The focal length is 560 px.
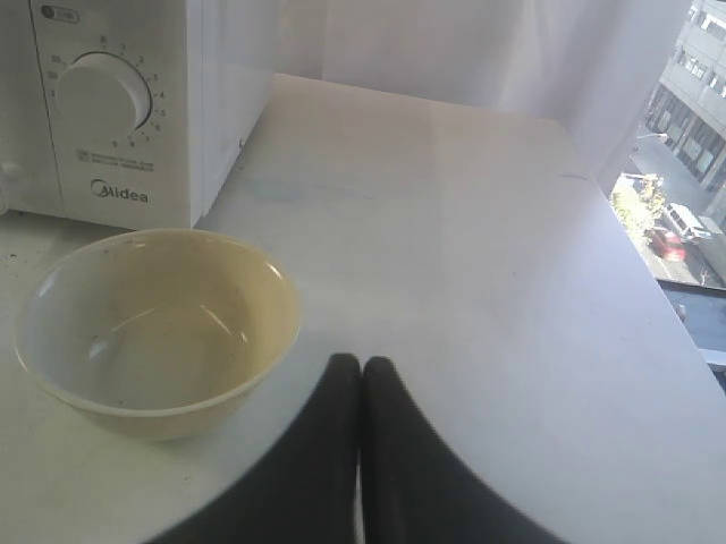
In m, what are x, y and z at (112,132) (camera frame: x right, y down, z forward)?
(-0.145, -0.067, 0.328)

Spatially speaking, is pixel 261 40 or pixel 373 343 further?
pixel 261 40

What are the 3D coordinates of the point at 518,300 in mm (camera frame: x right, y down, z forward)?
(117, 40, 418)

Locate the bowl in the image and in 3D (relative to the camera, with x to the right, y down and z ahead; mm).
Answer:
(153, 329), at (-120, 47, 323)

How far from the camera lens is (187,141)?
0.34 meters

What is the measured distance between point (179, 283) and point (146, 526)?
13.3cm

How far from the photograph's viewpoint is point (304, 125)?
24.32 inches

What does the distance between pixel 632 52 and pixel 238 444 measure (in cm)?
68.8

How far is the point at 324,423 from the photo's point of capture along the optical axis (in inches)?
3.41

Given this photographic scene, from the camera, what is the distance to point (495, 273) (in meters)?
0.44

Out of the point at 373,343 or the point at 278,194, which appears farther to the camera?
the point at 278,194

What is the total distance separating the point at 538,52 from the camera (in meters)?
0.74

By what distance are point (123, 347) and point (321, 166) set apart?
0.29 metres

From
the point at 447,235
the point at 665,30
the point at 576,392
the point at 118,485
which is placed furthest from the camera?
the point at 665,30

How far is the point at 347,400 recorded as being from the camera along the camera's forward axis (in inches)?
3.72

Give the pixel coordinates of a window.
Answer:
(681, 169)

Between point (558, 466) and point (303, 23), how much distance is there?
640mm

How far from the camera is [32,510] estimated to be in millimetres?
244

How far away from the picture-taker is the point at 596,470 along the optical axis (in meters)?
0.31
